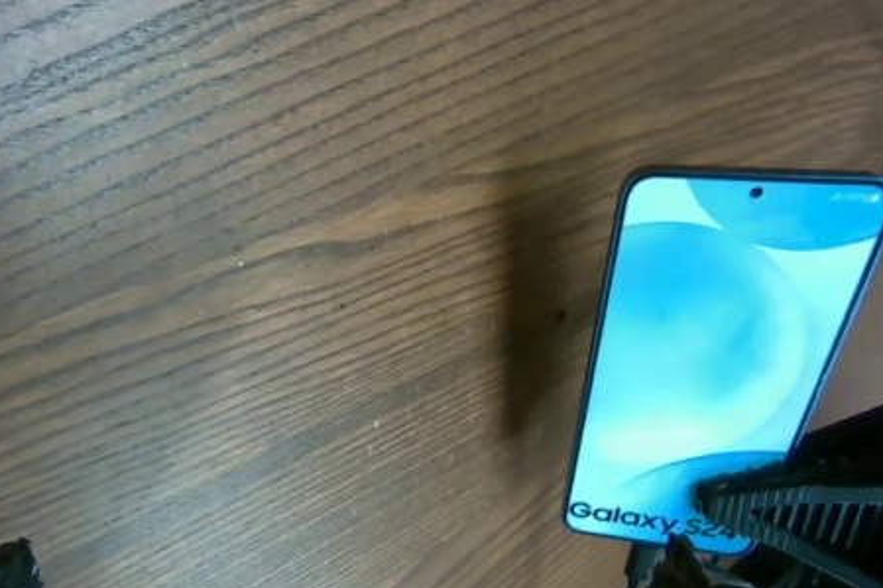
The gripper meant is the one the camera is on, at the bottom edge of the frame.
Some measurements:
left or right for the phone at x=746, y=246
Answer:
Right
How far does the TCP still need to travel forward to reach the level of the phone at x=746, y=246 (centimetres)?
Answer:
12.1 cm
